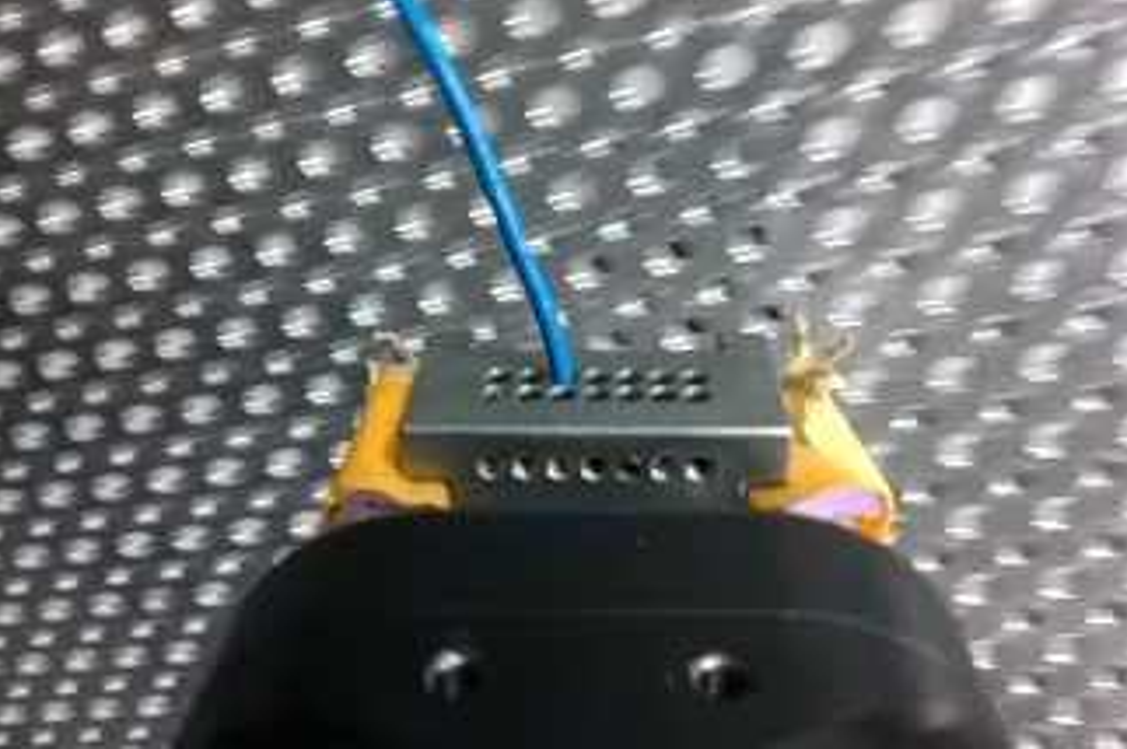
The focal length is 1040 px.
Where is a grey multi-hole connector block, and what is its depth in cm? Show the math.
Position in the image: (659, 435)
Opposite edges: (403, 429), (785, 420)
Size in the image = √((785 - 403)² + (429 - 420)²) = 382 px
True size ≈ 4.3 cm
Depth = focal length × true size / size in the image = 1040 × 4.3 / 382 = 11.7 cm
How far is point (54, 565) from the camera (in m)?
0.337
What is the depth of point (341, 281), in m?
0.275
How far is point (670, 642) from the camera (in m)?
0.077
